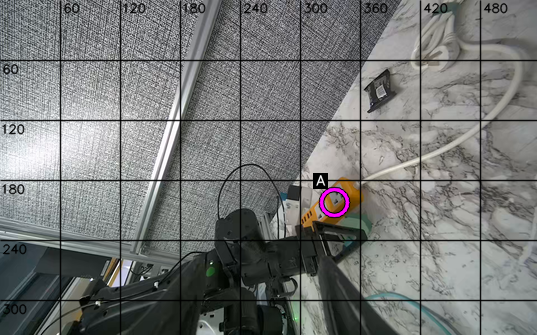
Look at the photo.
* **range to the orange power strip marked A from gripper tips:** 32.8 cm
